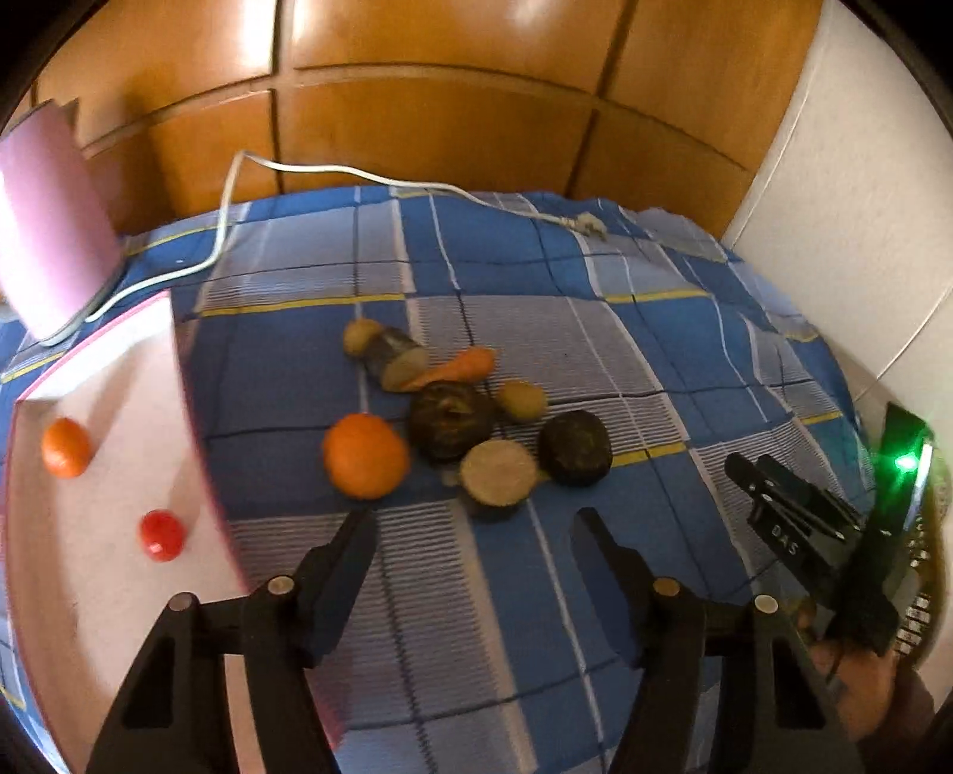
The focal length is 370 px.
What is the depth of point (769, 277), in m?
0.47
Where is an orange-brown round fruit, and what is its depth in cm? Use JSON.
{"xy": [365, 458], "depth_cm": 14.9}
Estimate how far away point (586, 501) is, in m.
0.19
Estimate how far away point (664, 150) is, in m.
0.38
